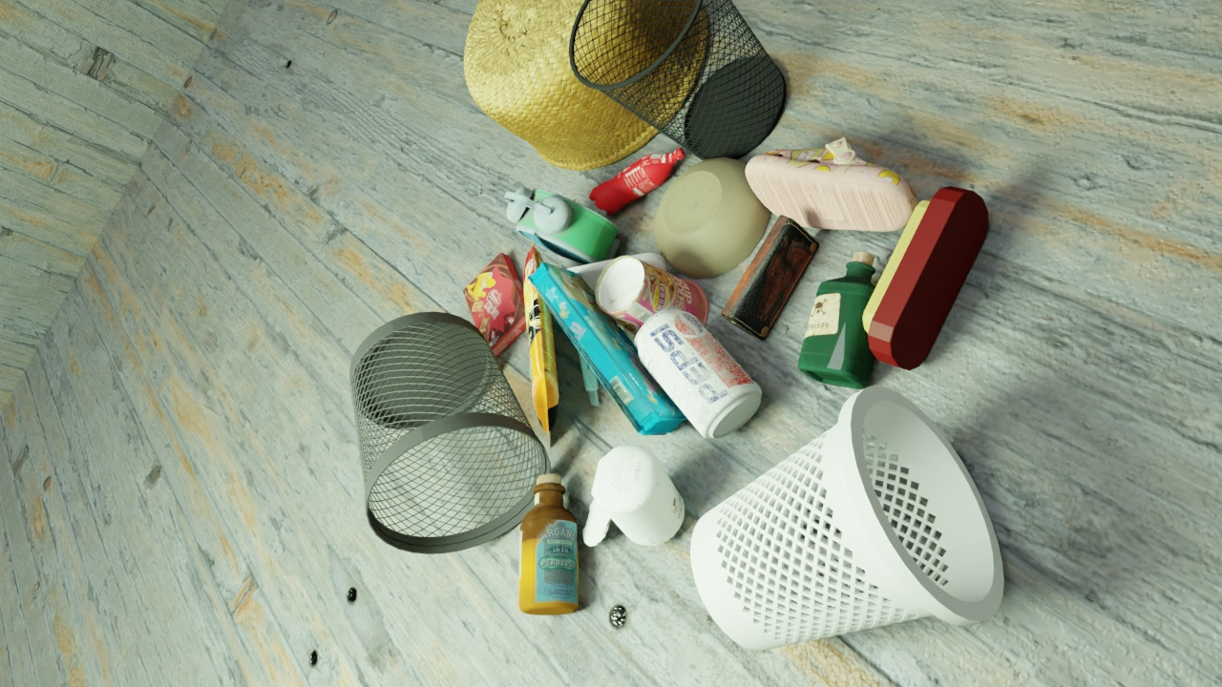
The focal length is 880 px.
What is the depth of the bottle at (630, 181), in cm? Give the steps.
Edge pixels: (595, 206), (683, 150)
Actual span ~ 13.4 cm
Span in pixels = sqrt((683 - 595)**2 + (206 - 150)**2) = 104 px
Distance from the camera = focal length * actual span / span in pixels = 880 * 13.4 / 104 = 113.4 cm
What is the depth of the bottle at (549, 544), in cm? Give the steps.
Edge pixels: (549, 473), (548, 615)
Actual span ~ 16.4 cm
Span in pixels = sqrt((549 - 548)**2 + (615 - 473)**2) = 142 px
Distance from the camera = focal length * actual span / span in pixels = 880 * 16.4 / 142 = 101.6 cm
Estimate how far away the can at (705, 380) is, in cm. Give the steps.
Edge pixels: (647, 320), (743, 425)
Actual span ~ 15.2 cm
Span in pixels = sqrt((743 - 647)**2 + (425 - 320)**2) = 142 px
Distance from the camera = focal length * actual span / span in pixels = 880 * 15.2 / 142 = 94.2 cm
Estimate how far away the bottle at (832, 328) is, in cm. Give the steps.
Edge pixels: (864, 252), (831, 385)
Actual span ~ 13.5 cm
Span in pixels = sqrt((864 - 831)**2 + (385 - 252)**2) = 137 px
Distance from the camera = focal length * actual span / span in pixels = 880 * 13.5 / 137 = 86.7 cm
